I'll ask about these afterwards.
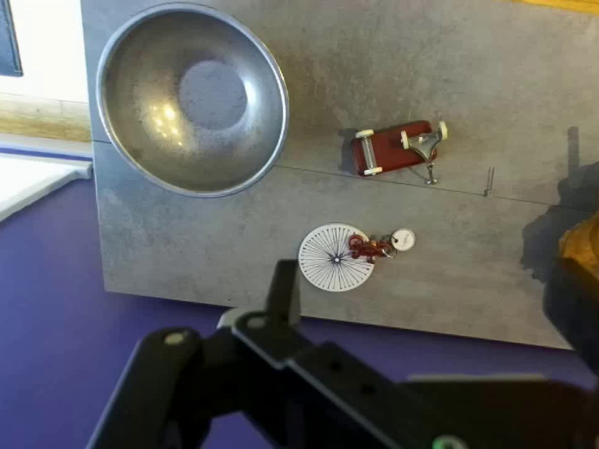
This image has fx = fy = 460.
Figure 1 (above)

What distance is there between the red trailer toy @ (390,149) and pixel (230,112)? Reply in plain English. It comes to 19.8 centimeters.
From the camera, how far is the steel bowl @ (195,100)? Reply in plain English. The camera is 56.0 centimeters from the steel bowl @ (195,100).
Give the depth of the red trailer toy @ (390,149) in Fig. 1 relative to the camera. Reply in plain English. Roughly 53.2 centimeters from the viewpoint.
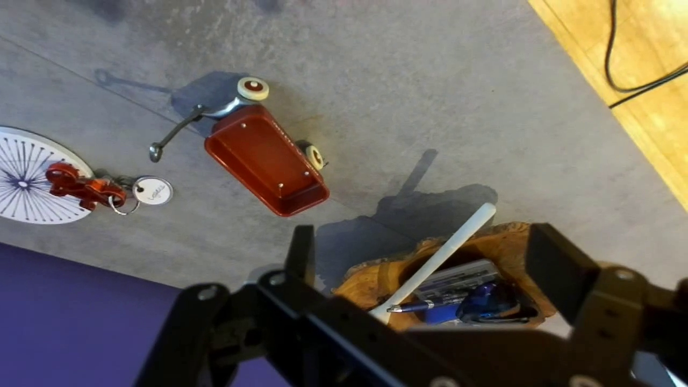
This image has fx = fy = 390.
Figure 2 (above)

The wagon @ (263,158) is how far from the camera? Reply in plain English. That's 30.1 centimeters.
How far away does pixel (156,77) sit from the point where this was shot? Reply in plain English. That's 27.0 centimeters.
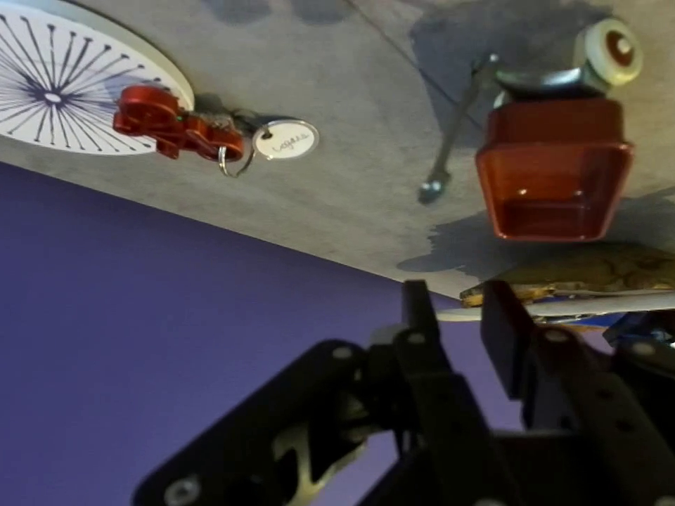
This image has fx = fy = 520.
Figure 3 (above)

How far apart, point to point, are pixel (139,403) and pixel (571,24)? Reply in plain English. Approximately 32.8 centimeters.
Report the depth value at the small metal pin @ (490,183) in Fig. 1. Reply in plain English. Somewhere near 56.1 centimeters.
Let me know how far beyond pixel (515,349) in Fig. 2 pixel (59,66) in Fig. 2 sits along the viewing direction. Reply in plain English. Depth difference is 16.7 centimeters.
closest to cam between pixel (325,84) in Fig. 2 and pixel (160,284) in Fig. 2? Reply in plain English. It looks like pixel (325,84) in Fig. 2 is nearer.
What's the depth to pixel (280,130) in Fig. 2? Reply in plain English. 26.6 centimeters, roughly.
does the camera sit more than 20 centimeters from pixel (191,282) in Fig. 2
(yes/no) Yes.
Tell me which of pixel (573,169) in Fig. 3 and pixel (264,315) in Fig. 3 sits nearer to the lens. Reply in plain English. I'd say pixel (573,169) in Fig. 3.
